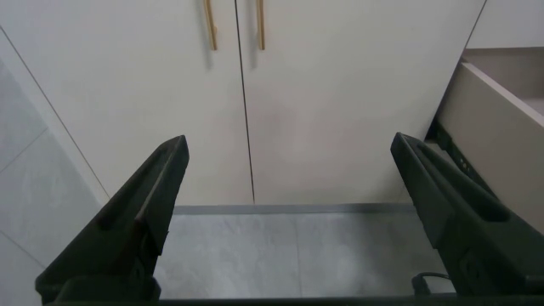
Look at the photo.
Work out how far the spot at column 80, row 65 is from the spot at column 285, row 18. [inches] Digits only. 13.3
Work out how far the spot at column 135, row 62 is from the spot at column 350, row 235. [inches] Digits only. 25.7
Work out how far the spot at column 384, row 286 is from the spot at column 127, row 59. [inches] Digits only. 28.5
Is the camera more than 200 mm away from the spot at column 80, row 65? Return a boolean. True
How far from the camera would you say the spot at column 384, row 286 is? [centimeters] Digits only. 66.2
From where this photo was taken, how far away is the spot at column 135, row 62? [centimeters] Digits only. 44.8
